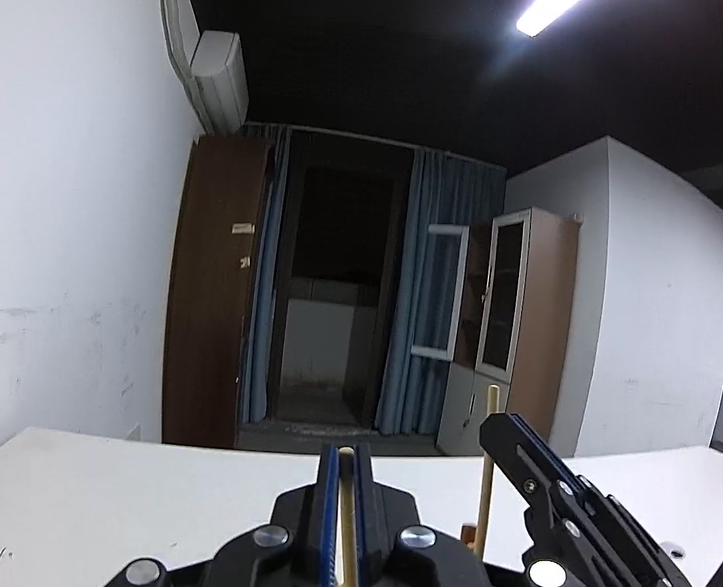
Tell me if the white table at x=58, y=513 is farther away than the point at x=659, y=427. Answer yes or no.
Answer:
no
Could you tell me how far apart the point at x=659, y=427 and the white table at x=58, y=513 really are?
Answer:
approximately 3.100 meters
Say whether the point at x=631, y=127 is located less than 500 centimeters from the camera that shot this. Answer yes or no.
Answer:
yes
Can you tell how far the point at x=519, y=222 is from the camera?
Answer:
approximately 2.403 meters
